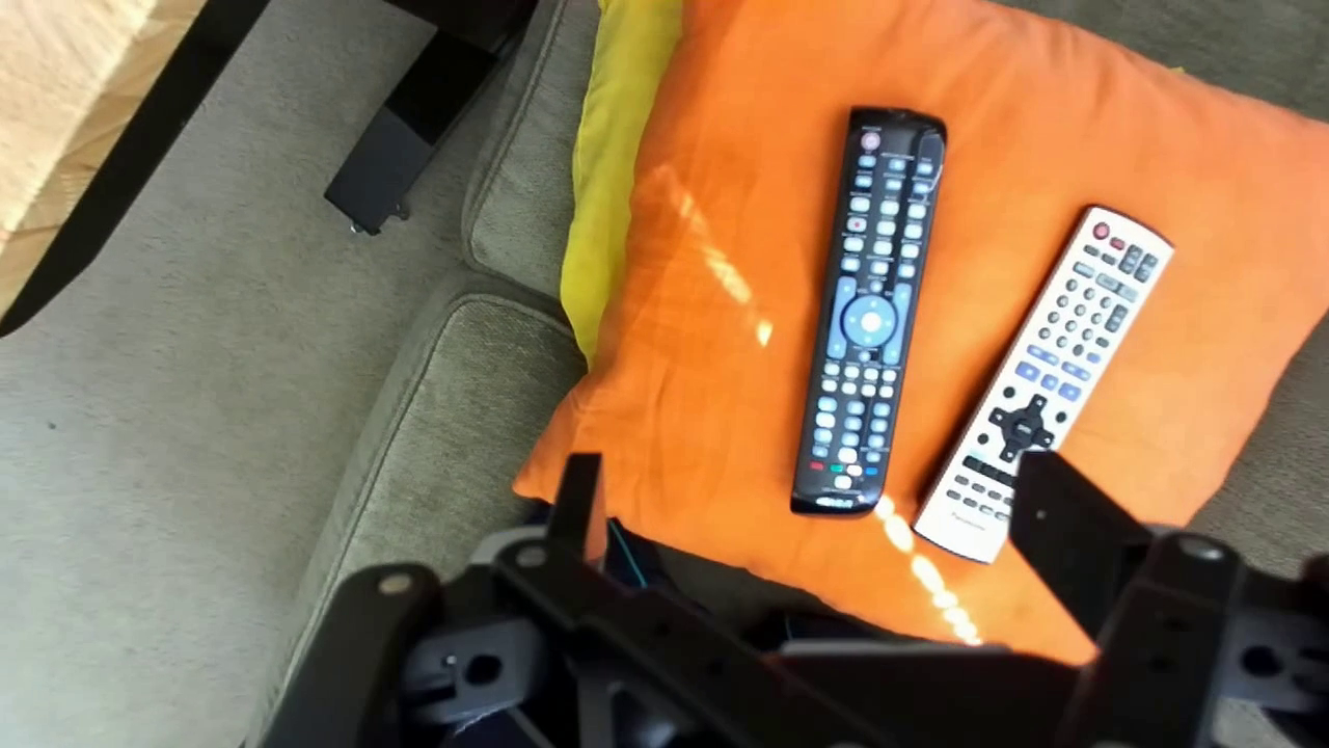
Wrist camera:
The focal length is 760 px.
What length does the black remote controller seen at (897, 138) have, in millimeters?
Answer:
approximately 206 mm
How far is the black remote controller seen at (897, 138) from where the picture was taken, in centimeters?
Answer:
approximately 35.9 cm
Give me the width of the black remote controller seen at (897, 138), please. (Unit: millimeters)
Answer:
approximately 45 mm
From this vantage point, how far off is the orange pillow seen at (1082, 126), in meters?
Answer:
approximately 0.386 m
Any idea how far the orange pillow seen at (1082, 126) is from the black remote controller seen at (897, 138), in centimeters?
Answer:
approximately 10.6 cm
